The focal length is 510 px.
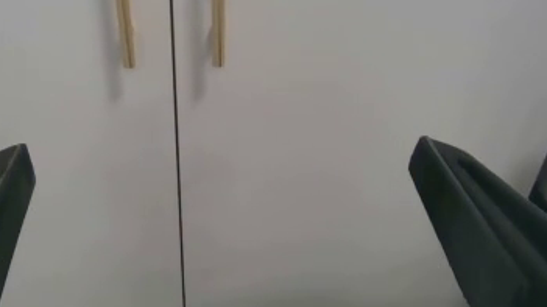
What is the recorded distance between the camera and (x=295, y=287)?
63.4 centimetres

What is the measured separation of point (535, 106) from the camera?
0.547m

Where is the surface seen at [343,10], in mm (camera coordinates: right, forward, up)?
(57, 460, 122)

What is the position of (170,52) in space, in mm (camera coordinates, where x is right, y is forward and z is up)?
(-92, 451, 90)

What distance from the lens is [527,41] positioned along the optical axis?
1.662 feet

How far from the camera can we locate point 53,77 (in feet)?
1.460

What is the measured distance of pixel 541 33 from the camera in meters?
0.505

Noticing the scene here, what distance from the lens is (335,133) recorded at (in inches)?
20.64

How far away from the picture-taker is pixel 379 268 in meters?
0.636

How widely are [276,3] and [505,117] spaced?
0.262m

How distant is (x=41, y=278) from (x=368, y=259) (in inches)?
15.45

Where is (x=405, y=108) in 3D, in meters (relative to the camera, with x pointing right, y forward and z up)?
(0.124, 0.522, 0.042)

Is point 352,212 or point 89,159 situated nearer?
point 89,159

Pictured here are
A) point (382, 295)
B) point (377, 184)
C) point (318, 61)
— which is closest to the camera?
point (318, 61)

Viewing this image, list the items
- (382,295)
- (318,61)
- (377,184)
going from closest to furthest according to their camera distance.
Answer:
(318,61), (377,184), (382,295)

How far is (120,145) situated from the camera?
1.613 ft

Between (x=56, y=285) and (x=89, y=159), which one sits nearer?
(x=89, y=159)

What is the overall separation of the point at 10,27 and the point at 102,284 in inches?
12.60

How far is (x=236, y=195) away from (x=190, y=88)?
133 millimetres

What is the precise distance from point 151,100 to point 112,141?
59 millimetres

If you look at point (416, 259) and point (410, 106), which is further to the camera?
point (416, 259)

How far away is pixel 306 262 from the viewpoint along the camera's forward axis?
2.012 ft

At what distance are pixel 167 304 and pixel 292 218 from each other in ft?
0.646
